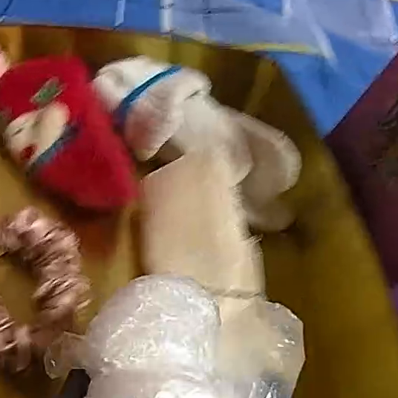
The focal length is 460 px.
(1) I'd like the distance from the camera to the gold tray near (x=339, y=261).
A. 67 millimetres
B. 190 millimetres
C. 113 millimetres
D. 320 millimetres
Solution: B. 190 millimetres
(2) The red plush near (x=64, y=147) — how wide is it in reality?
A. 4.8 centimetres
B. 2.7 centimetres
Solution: A. 4.8 centimetres
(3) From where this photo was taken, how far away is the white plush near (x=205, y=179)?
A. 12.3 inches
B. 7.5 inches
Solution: B. 7.5 inches
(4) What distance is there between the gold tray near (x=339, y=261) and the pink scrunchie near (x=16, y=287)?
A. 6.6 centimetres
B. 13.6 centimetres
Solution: B. 13.6 centimetres
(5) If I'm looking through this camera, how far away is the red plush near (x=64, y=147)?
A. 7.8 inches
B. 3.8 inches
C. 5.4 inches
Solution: A. 7.8 inches
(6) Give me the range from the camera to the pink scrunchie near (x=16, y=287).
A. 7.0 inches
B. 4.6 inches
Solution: A. 7.0 inches
